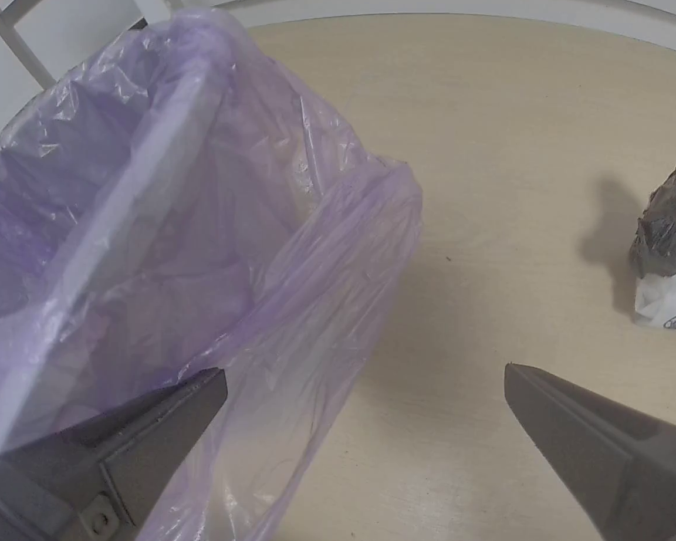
Operator: From the camera, how far is pixel (151, 11)?
Robot: 21 cm
Operator: Is it pixel (521, 196) or pixel (372, 430) that's farther from the camera?
Robot: Pixel (521, 196)
Operator: Is pixel (347, 94) or is pixel (590, 155) the farther one from the camera?
Robot: Pixel (347, 94)
Operator: What distance separates pixel (430, 137) from the camera?
Robot: 35 cm
